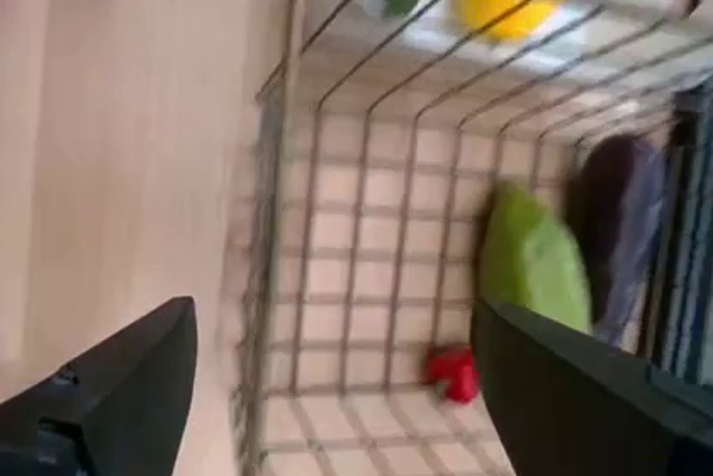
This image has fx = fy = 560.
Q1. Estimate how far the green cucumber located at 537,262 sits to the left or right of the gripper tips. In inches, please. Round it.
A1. Right: 5 inches

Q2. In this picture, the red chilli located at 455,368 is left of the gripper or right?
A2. Right

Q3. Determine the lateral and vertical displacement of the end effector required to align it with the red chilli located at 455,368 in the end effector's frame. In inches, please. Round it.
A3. Right: 3 inches, down: 5 inches

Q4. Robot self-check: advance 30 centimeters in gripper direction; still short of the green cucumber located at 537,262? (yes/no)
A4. No

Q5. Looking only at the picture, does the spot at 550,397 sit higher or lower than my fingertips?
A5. Lower

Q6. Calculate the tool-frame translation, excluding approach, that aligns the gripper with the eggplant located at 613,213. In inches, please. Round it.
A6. Right: 7 inches, down: 2 inches

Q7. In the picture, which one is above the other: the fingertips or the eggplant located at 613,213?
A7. The eggplant located at 613,213

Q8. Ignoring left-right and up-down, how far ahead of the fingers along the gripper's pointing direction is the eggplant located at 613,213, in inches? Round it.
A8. 8 inches

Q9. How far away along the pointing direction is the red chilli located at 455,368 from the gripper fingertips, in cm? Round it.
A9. 16 centimeters

